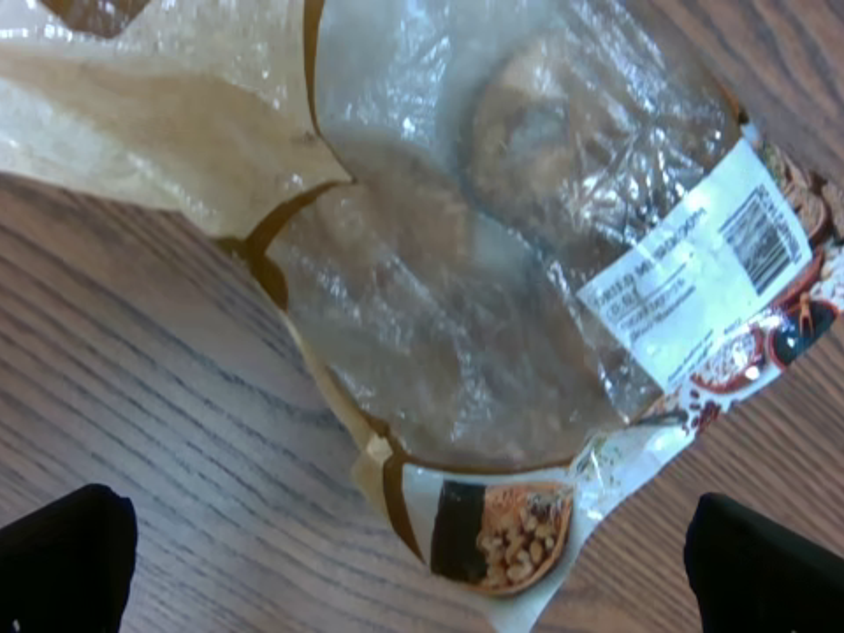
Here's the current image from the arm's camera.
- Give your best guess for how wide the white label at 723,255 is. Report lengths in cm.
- 4.8 cm
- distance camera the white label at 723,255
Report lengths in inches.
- 5.0 in
